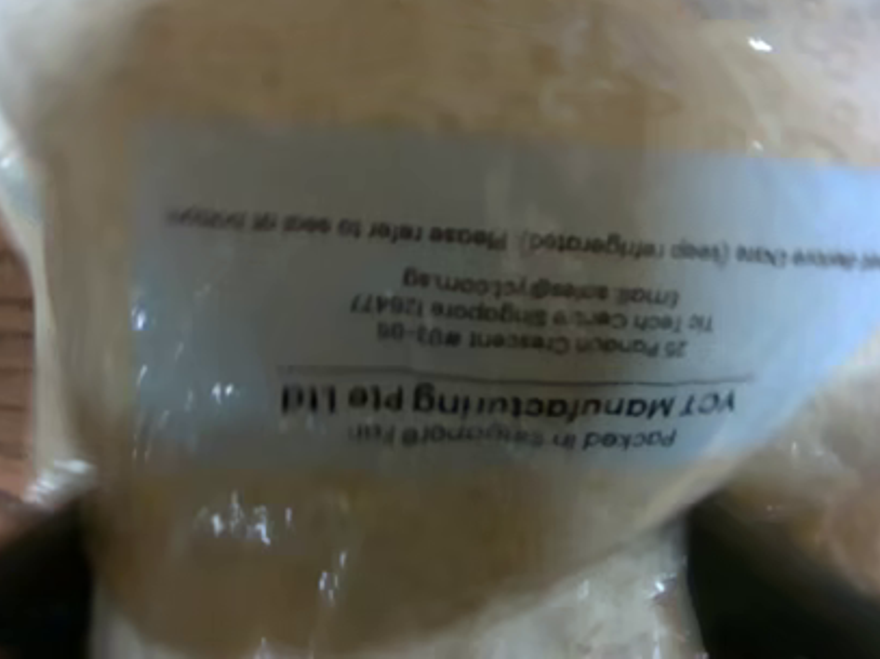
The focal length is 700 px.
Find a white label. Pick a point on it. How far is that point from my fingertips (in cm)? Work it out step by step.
Where the fingertips would meet: at (391, 524), depth ≈ 9.5 cm
White label: at (427, 301), depth ≈ 8.7 cm
Forward = object depth - fingertip depth = 8.7 - 9.5 = -0.8 cm
Right of the fingertips ≈ 0.4 cm
Down from the fingertips ≈ -3.1 cm
Distance = sqrt(forward^2 + right^2 + down^2) = sqrt((-0.8)^2 + 0.4^2 + (-3.1)^2) = 3.2 cm
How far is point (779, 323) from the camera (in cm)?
8.9
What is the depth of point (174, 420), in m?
0.09
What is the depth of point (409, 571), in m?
0.09
